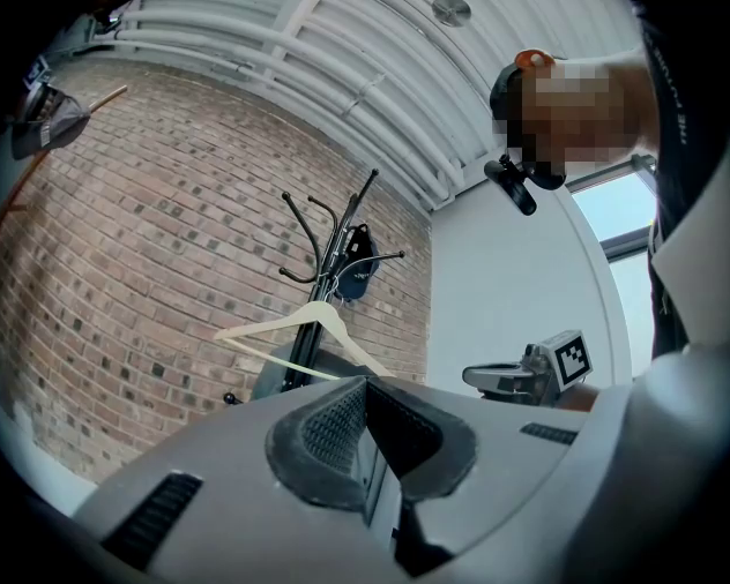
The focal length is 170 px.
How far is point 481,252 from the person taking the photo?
3.662ft

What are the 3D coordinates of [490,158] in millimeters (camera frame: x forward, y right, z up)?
(1097, 1088, 1158)

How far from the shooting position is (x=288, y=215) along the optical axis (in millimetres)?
725

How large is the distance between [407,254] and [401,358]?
71.2 centimetres

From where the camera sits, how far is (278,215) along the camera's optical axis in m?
0.696

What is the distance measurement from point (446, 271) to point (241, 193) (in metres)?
1.382

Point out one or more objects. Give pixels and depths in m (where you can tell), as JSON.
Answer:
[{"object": "pale wooden hanger", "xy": [267, 322]}, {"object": "black coat rack", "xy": [336, 259], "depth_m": 0.474}]

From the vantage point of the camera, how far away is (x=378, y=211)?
3.707 ft

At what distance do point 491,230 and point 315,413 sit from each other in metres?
1.499

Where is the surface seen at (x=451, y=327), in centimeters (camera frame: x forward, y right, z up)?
(110.8, 58.5, -24.1)

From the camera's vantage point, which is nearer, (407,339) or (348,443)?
(348,443)

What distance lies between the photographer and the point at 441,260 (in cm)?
136.1

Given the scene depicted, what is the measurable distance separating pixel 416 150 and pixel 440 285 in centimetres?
117.3

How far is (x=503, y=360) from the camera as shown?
793 millimetres

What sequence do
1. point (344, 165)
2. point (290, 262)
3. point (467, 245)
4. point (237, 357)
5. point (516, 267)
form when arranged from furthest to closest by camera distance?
point (467, 245)
point (344, 165)
point (516, 267)
point (290, 262)
point (237, 357)

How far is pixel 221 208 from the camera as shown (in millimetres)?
542

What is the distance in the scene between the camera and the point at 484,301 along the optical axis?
3.266 ft

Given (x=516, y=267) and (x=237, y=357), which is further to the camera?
(x=516, y=267)
